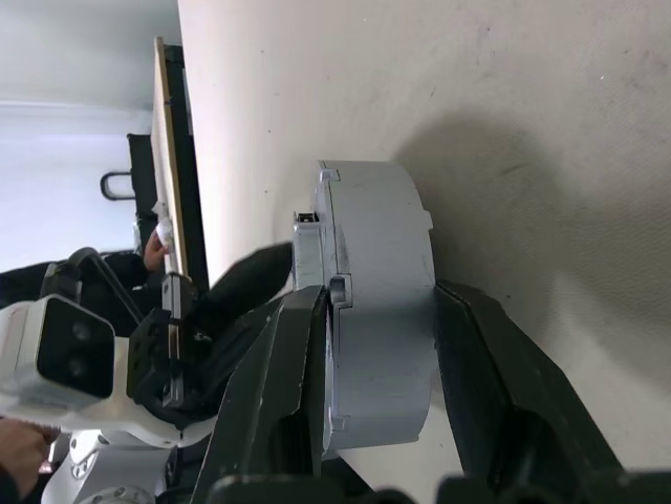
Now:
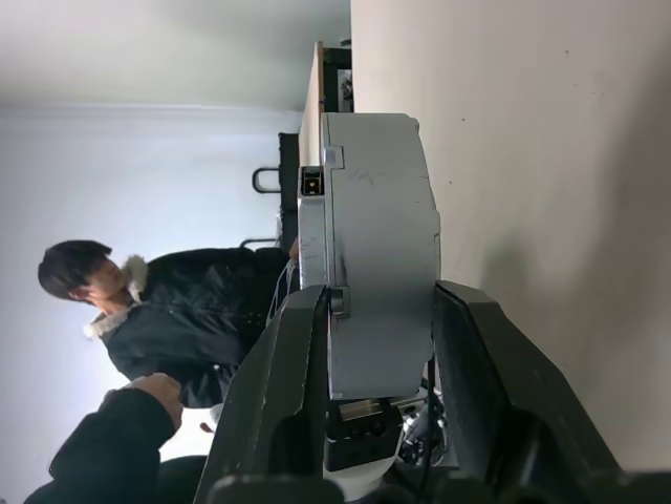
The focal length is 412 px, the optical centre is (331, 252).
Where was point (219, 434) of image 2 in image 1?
on the gripper
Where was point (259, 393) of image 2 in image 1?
on the gripper
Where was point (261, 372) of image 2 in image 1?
on the gripper
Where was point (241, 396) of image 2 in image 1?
on the gripper
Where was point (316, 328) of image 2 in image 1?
on the gripper
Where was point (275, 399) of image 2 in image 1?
on the gripper
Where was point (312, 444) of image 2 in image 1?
on the gripper
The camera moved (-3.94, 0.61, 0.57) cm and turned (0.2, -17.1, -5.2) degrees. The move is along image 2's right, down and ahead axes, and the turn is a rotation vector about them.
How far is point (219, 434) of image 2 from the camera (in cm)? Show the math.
Match in image 1: it moves with the camera, so can't triangulate
Depth ≈ 5.9 cm
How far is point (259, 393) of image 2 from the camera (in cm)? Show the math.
Match in image 1: it moves with the camera, so can't triangulate
Depth ≈ 6.2 cm
